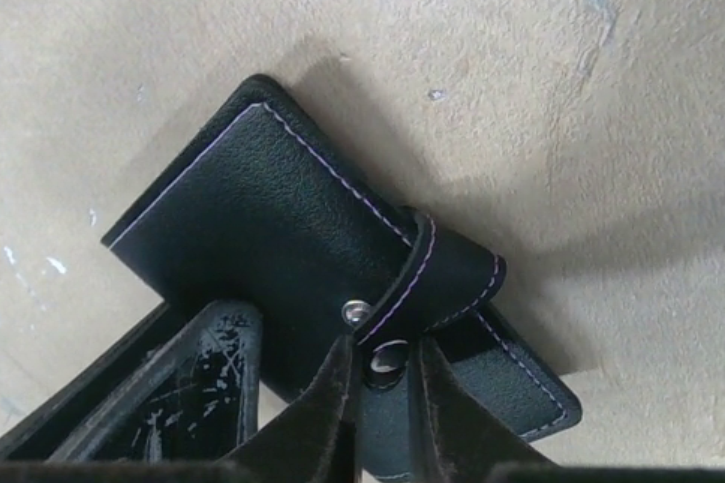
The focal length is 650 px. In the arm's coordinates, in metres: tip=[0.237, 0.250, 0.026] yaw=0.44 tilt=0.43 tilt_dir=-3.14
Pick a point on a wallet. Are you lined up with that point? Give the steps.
Wallet: pixel (261, 227)
Spot straight below the gripper: (415, 299)
Error right in the picture ≈ -0.030 m
Error up in the picture ≈ 0.025 m
Picture right, in the arm's axes = (cos(yaw), sin(yaw)) = (cos(0.44), sin(0.44)) = (0.905, 0.426)
Picture up, in the arm's axes = (-sin(yaw), cos(yaw)) = (-0.426, 0.905)
Move = error right * picture right + error up * picture up = -0.030 * (0.905, 0.426) + 0.025 * (-0.426, 0.905) = (-0.038, 0.010) m
New position = tip + move = (0.237, 0.250) + (-0.038, 0.010) = (0.199, 0.260) m
Length of the move = sqrt((-0.038)^2 + 0.010^2) = 0.039 m
Lined up (within 0.02 m)? 0.039 >= 0.02, so no
